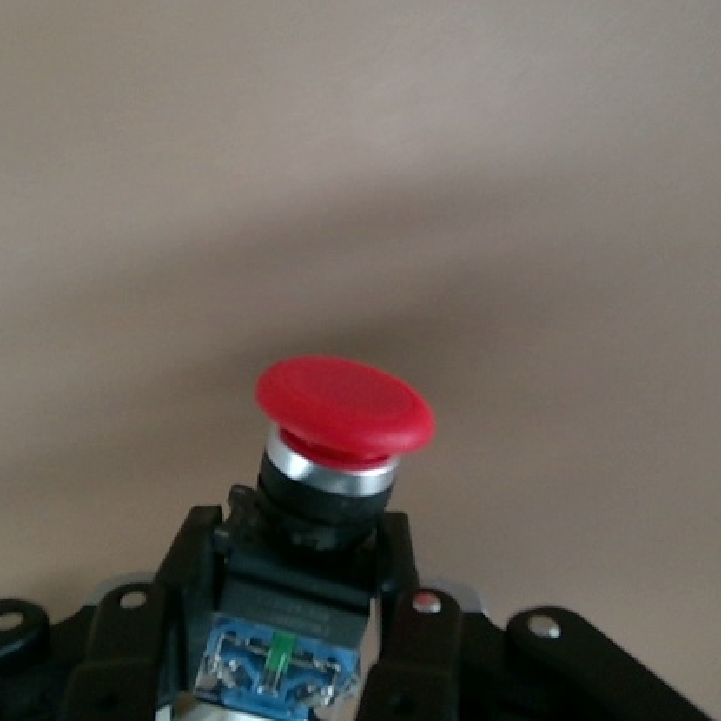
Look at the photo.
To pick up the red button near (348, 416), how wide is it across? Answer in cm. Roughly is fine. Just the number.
4

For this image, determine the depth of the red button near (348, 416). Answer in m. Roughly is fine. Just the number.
0.14

